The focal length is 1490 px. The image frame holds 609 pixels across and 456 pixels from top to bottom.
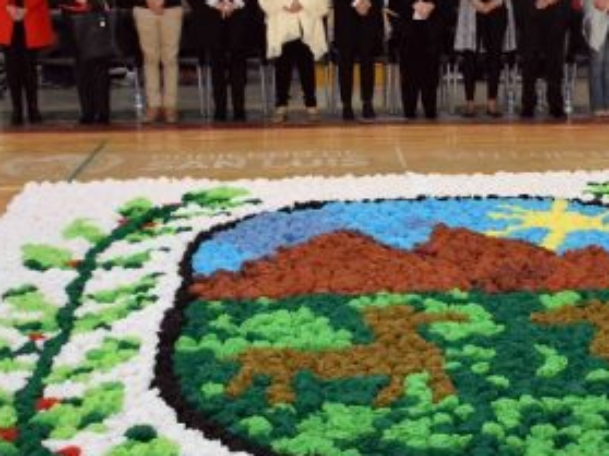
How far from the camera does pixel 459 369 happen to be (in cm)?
453

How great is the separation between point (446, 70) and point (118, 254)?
568cm

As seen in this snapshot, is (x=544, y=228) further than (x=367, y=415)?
Yes

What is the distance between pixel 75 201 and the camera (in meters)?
7.27

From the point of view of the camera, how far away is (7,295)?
557 cm

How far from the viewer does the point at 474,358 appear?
4.63m

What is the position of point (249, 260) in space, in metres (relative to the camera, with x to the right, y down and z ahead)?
(-0.21, 0.13, 6.00)

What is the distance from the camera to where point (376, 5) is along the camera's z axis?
10184 mm

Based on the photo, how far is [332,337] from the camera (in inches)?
193

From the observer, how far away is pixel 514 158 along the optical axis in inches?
335

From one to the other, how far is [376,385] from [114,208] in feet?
9.63

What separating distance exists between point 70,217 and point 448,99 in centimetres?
465

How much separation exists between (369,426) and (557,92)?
6.53 meters

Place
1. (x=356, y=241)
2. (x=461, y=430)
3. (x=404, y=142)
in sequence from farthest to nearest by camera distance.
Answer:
(x=404, y=142) → (x=356, y=241) → (x=461, y=430)

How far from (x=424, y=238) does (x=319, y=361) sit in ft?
5.63

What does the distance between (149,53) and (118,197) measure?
3.23 m

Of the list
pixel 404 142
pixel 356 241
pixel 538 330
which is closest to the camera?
pixel 538 330

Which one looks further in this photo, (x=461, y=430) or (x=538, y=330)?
(x=538, y=330)

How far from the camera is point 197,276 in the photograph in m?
5.80

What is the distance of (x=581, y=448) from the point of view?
388 cm

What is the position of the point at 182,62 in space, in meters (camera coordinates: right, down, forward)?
(-0.87, -1.19, 10.89)

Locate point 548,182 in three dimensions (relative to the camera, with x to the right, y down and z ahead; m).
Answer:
(1.24, -0.23, 7.51)

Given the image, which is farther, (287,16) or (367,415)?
(287,16)
